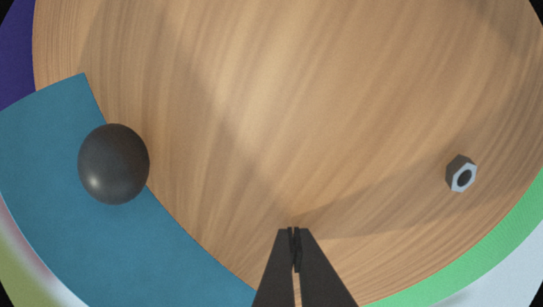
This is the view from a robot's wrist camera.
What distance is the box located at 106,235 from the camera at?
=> 7.2 centimetres
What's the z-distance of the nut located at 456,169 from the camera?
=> 4.4 centimetres
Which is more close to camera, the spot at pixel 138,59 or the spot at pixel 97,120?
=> The spot at pixel 138,59
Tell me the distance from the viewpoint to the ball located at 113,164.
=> 5.9 centimetres
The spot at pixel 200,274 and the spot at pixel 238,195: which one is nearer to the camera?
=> The spot at pixel 238,195
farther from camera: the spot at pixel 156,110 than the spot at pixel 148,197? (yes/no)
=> No
